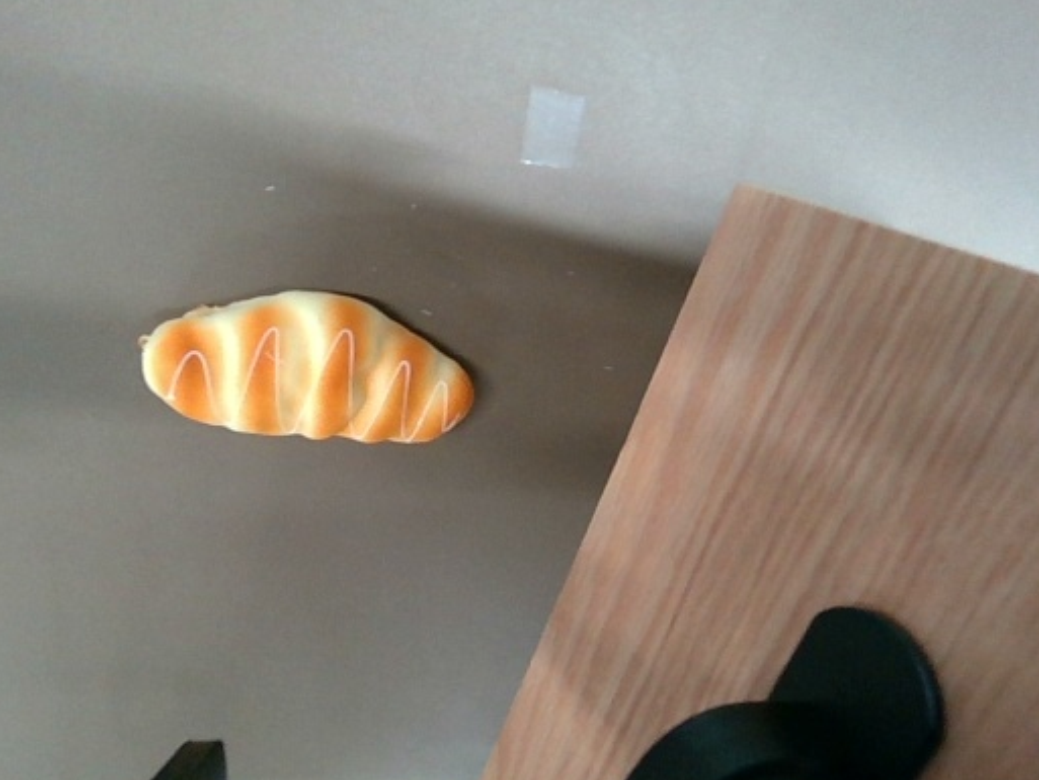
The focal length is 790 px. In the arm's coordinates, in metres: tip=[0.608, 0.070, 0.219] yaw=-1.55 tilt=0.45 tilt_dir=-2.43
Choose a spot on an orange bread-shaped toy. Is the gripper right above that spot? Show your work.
Orange bread-shaped toy: at (308, 367)
Going straight down, the gripper lands at: (343, 382)
Offset right in the picture ≈ -0.012 m
Offset up in the picture ≈ 0.008 m
Picture right, in the arm's axes = (cos(yaw), sin(yaw)) = (cos(-1.55), sin(-1.55)) = (0.021, -1.000)
Picture up, in the arm's axes = (-sin(yaw), cos(yaw)) = (1.000, 0.021)
Move = offset right · picture right + offset up · picture up = -0.012 · (0.021, -1.000) + 0.008 · (1.000, 0.021) = (0.008, 0.012) m
Target = tip + move = (0.608, 0.070) + (0.008, 0.012) = (0.616, 0.082) m
Length of the move = √(0.008² + 0.012²) = 0.014 m
Lined up (within 0.02 m)? 0.014 < 0.02, so yes
